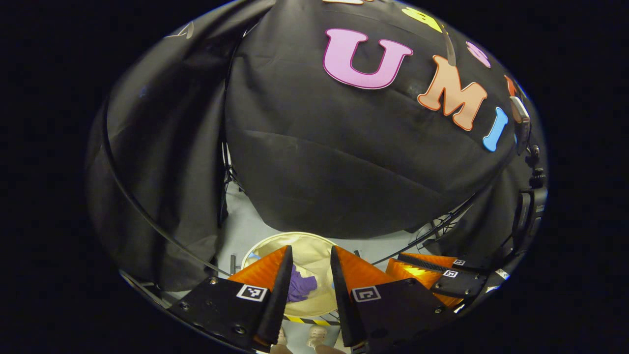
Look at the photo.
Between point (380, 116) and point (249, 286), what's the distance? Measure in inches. About 23.0 inches apart.
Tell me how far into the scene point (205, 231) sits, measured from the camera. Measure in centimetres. Roughly 53.2 centimetres from the viewpoint.
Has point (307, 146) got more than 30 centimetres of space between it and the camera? Yes.
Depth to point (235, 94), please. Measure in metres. Point (235, 94) sits about 0.459 metres away.
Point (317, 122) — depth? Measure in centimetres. It's roughly 52.1 centimetres from the lens.
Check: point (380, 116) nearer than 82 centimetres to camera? Yes.
